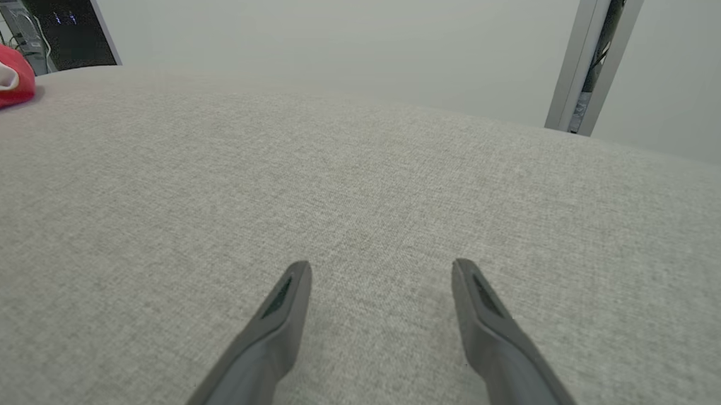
**Question:** Work out how far the surface at (324, 340) is from the camera's viewpoint. (Unit: cm)
**Answer:** 10.1

**Question:** Say the depth of the surface at (47, 357). (Unit: cm)
**Answer:** 10.1

**Question:** How far back from the lens is the surface at (587, 328) (cm)?
**Answer:** 10.0

**Question:** Need depth of the surface at (688, 396) from the camera. (Unit: cm)
**Answer:** 8.2

